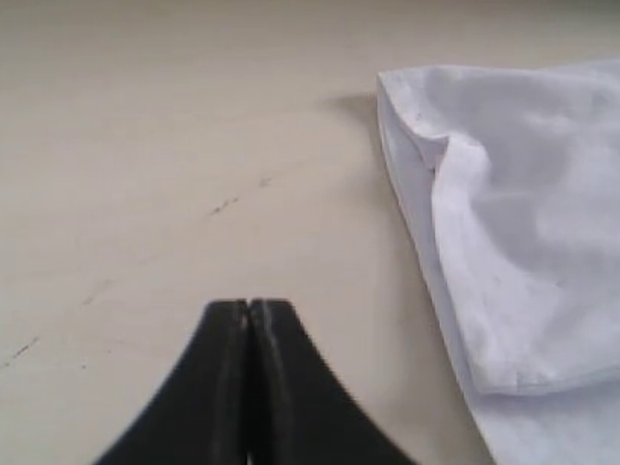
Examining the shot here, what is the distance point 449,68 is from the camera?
43.9cm

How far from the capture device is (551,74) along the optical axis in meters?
0.425

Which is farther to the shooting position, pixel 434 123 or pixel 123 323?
pixel 434 123

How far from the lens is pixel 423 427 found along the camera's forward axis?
0.928 feet

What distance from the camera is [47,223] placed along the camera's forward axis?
372mm

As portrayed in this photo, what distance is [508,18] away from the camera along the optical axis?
0.487m

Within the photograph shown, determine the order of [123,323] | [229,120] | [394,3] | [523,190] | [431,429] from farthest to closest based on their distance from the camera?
[394,3]
[229,120]
[523,190]
[123,323]
[431,429]

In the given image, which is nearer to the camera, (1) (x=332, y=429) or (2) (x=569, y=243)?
(1) (x=332, y=429)

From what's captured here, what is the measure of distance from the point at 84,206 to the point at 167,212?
46 millimetres

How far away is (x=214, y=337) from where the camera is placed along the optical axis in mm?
102

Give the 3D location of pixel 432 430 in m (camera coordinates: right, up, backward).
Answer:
(0.043, -0.070, -0.282)

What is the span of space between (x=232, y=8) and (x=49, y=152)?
18.5cm

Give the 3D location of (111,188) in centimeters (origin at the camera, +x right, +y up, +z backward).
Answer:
(-10.5, 2.3, -38.9)

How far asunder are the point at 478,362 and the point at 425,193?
0.332 feet

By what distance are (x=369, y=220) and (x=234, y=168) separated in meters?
0.081

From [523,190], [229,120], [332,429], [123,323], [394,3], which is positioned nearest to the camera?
[332,429]

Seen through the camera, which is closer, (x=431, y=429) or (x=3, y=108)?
(x=431, y=429)

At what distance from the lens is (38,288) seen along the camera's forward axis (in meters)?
0.342

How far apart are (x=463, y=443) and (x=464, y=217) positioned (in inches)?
4.55

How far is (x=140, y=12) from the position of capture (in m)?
0.531

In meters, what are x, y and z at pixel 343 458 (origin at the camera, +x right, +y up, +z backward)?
(0.003, -0.022, -0.077)

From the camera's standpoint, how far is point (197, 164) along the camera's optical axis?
40.0 cm

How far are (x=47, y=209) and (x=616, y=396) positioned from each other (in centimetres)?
27.0
